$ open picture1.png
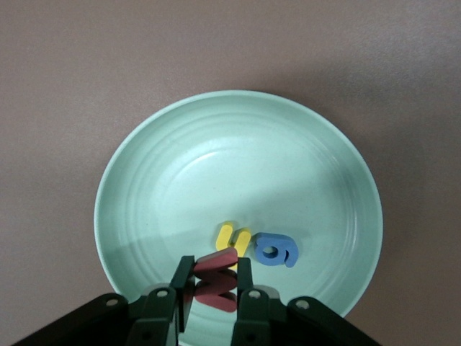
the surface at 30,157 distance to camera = 21.5 cm
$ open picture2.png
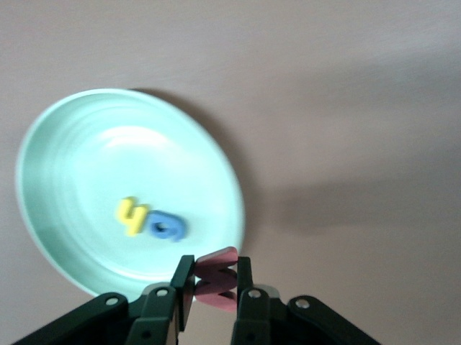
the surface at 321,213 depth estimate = 23.4 cm
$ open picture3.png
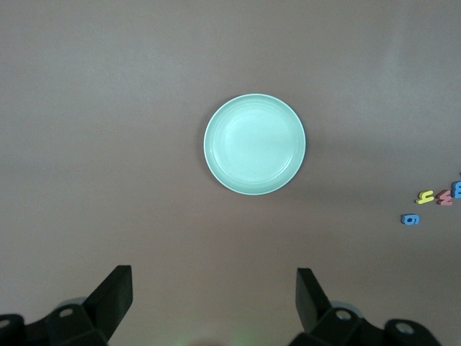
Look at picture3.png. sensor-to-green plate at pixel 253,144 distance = 56.7 cm
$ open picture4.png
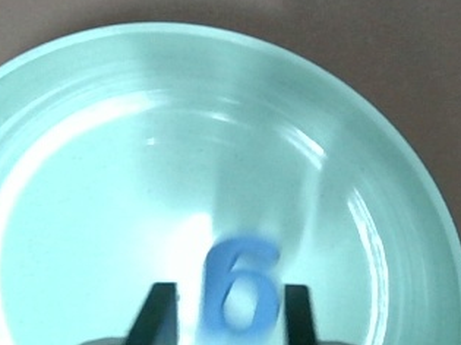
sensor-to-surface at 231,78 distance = 18.5 cm
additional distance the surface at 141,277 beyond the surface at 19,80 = 3.2 cm
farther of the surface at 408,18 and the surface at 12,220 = The surface at 12,220
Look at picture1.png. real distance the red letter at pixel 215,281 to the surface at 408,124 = 16.9 cm
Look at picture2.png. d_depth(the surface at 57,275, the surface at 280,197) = 6.8 cm
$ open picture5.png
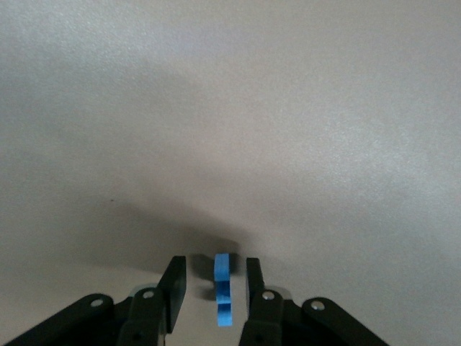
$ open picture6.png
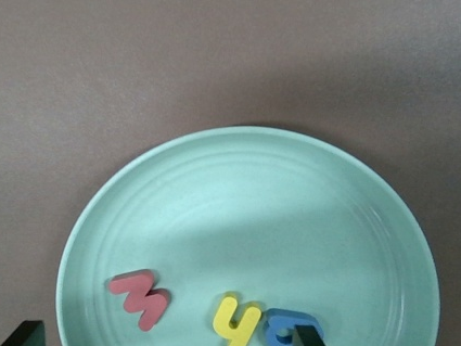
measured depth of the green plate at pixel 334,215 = 23.2 cm
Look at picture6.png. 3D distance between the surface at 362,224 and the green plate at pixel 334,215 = 1.5 cm
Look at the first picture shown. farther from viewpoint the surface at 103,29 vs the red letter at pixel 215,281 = The surface at 103,29
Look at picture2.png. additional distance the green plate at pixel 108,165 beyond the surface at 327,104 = 4.0 cm
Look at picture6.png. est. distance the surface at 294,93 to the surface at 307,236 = 7.8 cm
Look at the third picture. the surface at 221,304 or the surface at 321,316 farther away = The surface at 221,304
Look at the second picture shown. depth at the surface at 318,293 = 25.7 cm
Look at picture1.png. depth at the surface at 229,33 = 18.8 cm
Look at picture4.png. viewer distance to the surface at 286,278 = 20.7 cm
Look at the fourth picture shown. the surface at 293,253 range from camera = 20.5 cm
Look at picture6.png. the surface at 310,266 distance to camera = 23.9 cm
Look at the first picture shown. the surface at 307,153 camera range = 19.5 cm
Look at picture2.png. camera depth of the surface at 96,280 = 27.2 cm
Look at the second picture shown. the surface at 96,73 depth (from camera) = 22.9 cm
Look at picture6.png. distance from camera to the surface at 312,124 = 23.2 cm
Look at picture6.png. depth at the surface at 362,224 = 22.9 cm
